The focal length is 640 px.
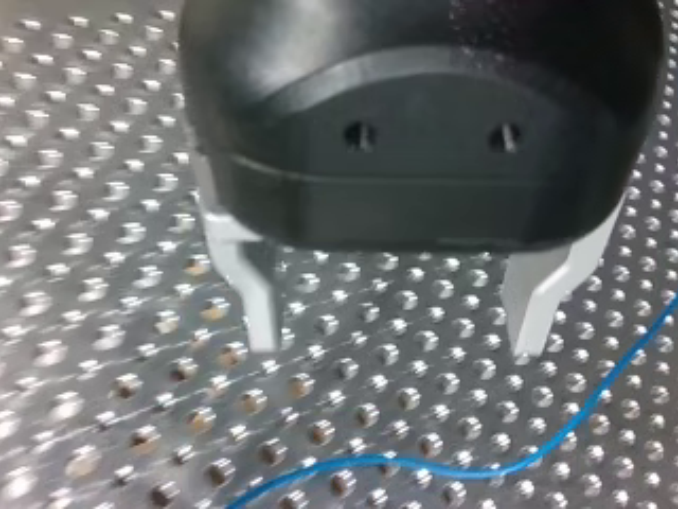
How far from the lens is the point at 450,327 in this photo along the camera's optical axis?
276 mm

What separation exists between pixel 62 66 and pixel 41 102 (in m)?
0.02

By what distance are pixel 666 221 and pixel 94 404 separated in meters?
0.29

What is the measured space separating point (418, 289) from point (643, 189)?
0.497 ft

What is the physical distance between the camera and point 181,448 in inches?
8.96

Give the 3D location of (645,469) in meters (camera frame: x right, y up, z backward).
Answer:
(0.132, -0.092, -0.271)

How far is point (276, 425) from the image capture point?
240 mm

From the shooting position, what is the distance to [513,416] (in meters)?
0.27

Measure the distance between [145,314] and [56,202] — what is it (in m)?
0.06

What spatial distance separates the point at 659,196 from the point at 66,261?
11.58 inches

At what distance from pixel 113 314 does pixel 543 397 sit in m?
0.18

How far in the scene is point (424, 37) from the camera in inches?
2.76

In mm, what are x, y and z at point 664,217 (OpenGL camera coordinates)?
(173, 20, -339)

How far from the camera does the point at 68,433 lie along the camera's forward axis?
0.22m

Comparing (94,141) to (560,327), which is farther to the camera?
(560,327)

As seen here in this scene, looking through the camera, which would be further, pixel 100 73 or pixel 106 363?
pixel 100 73

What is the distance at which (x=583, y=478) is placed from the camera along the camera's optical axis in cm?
26.2

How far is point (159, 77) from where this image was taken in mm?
292

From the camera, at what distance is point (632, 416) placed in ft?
0.92

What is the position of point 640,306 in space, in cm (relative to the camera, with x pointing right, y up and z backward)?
(14.8, -2.5, -31.1)

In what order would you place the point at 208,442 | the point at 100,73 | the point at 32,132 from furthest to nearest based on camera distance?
the point at 100,73
the point at 32,132
the point at 208,442

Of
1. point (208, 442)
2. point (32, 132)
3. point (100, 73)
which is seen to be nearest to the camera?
point (208, 442)
